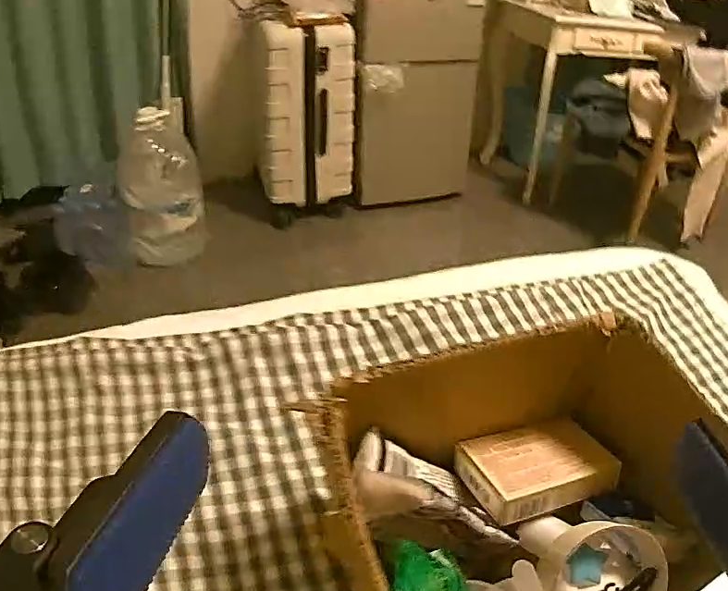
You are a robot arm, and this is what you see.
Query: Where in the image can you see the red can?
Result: I can't answer that: there isn't a red can in the photo.
Query: Can you see a small fridge?
Result: Yes.
